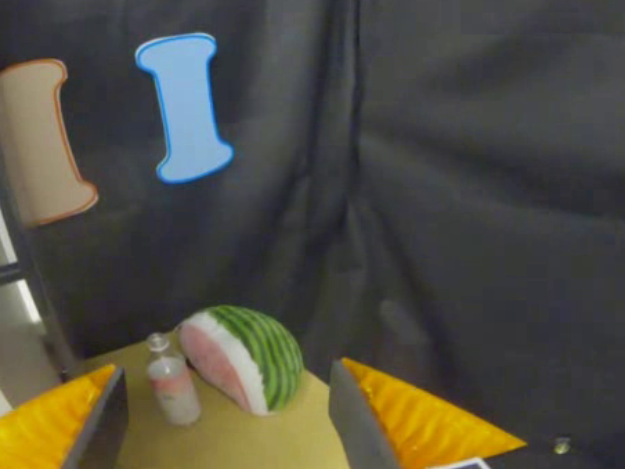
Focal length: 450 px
**Question:** Which one is more in the foreground, the surface at 206,165 or the watermelon slice at 245,357?
**Answer:** The watermelon slice at 245,357.

**Question:** Tell me the distance from the camera to the surface at 198,356. Round it.
**Answer:** 26 inches.

**Question:** Give me the depth of the small bottle at 169,386. Round it.
**Answer:** 22 inches.

**Question:** Please tell me whether the surface at 383,170 or the surface at 246,446 is farther from the camera.
**Answer:** The surface at 383,170.

**Question:** Tell me how far it is between the watermelon slice at 245,357 and the small bottle at 169,386. Round it.
**Answer:** 5 inches.

**Question:** From where the camera is, is the surface at 549,266 the more distant one compared to the surface at 580,74?
**Answer:** Yes.

